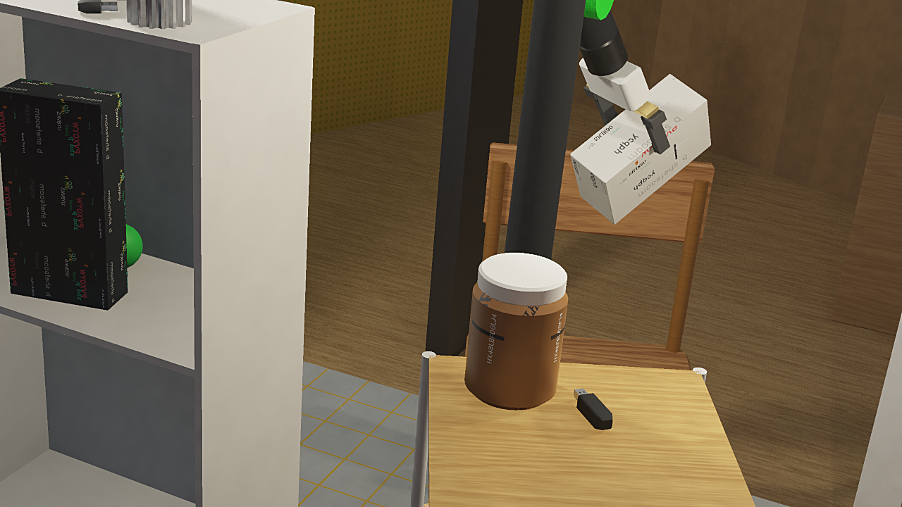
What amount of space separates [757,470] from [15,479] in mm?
2036

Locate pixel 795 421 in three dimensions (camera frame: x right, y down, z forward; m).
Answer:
(0.878, 0.428, 3.143)

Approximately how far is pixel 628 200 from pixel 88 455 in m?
0.71

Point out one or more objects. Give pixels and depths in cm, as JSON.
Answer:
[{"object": "plug", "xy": [96, 6], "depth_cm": 93.3}, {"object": "jar", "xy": [516, 331], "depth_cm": 89.7}]

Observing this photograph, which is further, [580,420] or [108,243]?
[108,243]

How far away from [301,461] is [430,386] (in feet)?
1.50

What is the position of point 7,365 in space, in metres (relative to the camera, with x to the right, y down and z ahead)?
(-0.447, 0.113, 1.245)

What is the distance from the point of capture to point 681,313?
240.7cm

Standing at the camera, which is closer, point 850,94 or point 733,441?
point 733,441

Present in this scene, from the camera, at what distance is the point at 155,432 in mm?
1259

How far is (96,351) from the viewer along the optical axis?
1.26m

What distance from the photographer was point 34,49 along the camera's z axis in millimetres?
1155

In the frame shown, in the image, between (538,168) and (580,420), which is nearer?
(580,420)

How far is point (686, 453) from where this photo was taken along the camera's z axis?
0.89 meters

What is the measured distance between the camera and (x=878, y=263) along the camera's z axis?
3.59 metres

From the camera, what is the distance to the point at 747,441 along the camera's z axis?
3.03 m

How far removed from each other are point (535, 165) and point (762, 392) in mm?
2220

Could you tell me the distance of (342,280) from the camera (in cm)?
369.8
